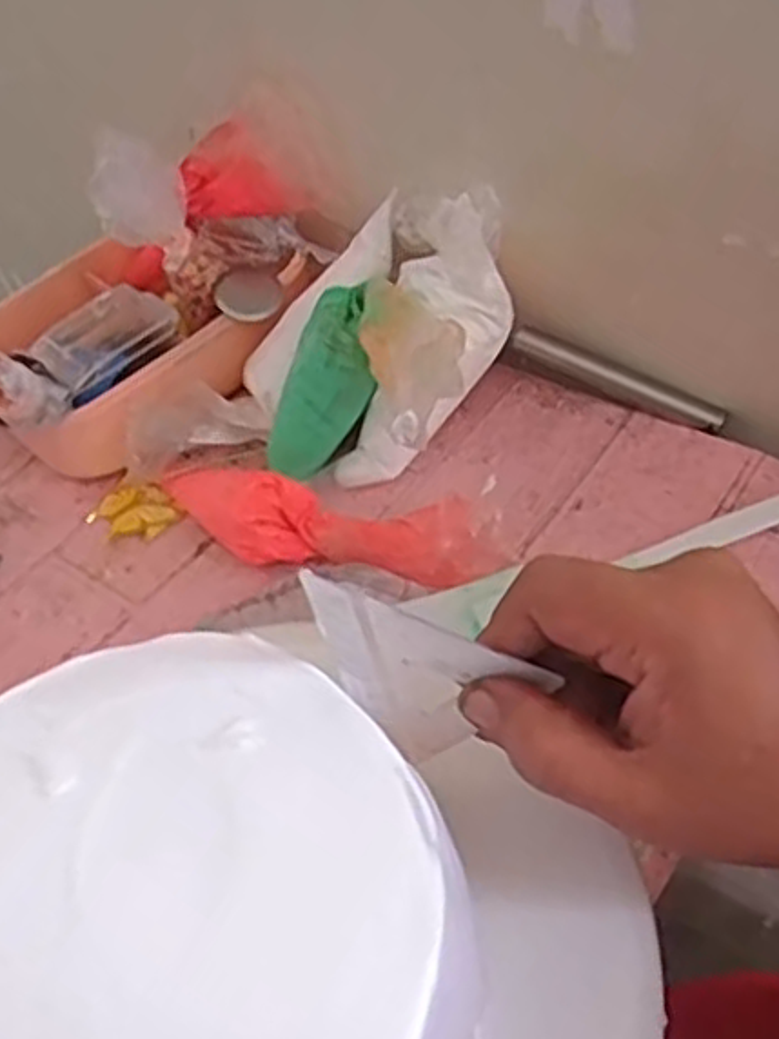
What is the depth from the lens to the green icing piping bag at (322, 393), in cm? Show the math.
Opposite edges: (366, 282), (297, 480)
Physical size parallel to the image plane ≈ 11.2 cm
Size in pixels = √((366 − 297)² + (480 − 282)²) = 210 px
Focal length ≈ 1030 px
Distance from the camera = focal length × physical size ÷ size in pixels = 1030 × 11.2 ÷ 210 = 54.9 cm
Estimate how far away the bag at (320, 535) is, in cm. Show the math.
Opposite edges: (178, 506), (503, 550)
Physical size parallel to the image plane ≈ 17.2 cm
Size in pixels = √((503 − 178)² + (550 − 506)²) = 328 px
Distance from the camera = focal length × physical size ÷ size in pixels = 1030 × 17.2 ÷ 328 = 54.0 cm
